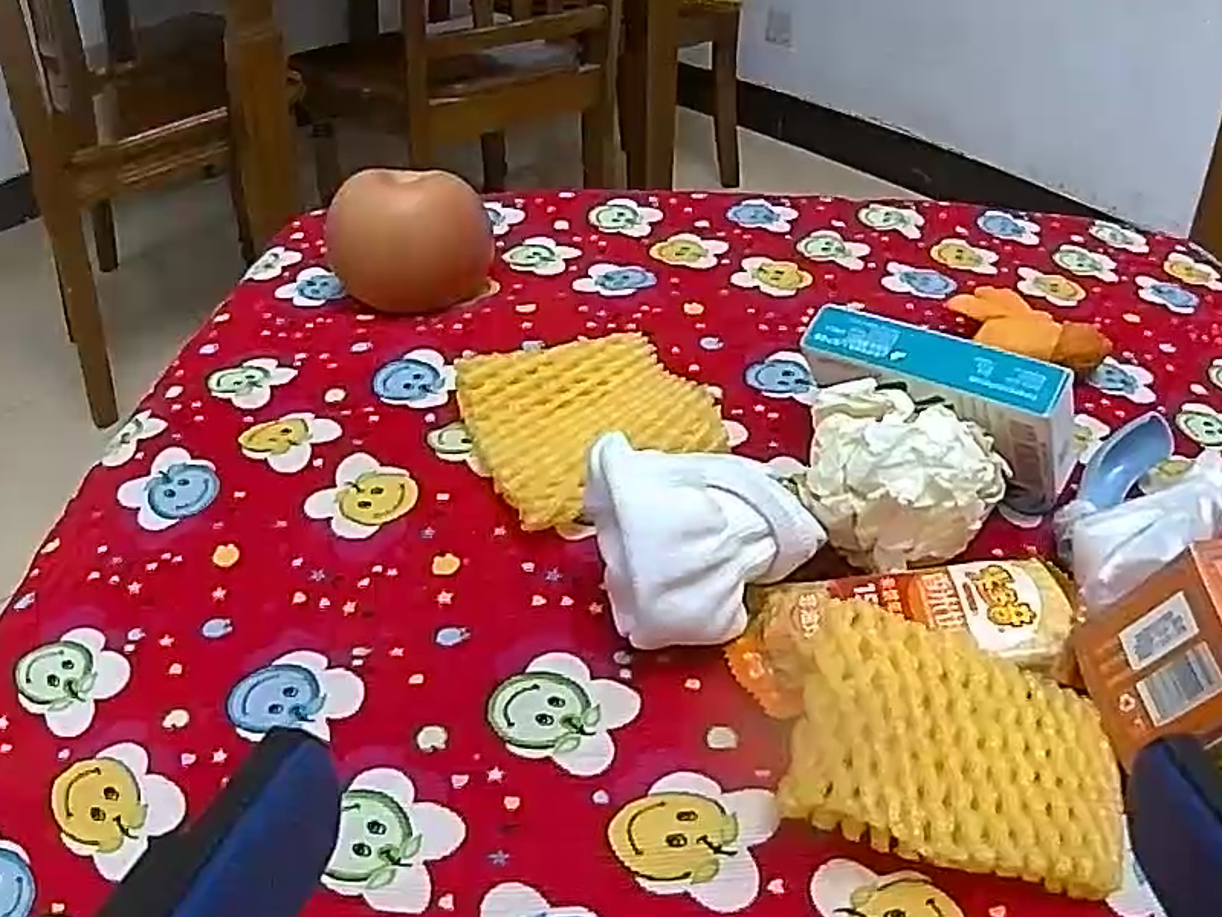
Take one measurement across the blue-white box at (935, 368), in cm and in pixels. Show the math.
True size ≈ 8.9 cm
Opposite edges: (849, 307), (1072, 465)
Apparent size = √((1072 - 849)² + (465 - 307)²) = 273 px
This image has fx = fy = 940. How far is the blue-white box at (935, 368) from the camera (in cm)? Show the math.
Distance = focal length × true size / apparent size = 940 × 8.9 / 273 = 30.6 cm
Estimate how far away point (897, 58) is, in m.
1.978
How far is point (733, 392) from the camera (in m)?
0.358
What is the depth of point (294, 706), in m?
0.224
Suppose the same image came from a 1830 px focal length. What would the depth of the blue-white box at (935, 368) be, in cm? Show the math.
Distance = focal length × true size / apparent size = 1830 × 8.9 / 273 = 59.7 cm
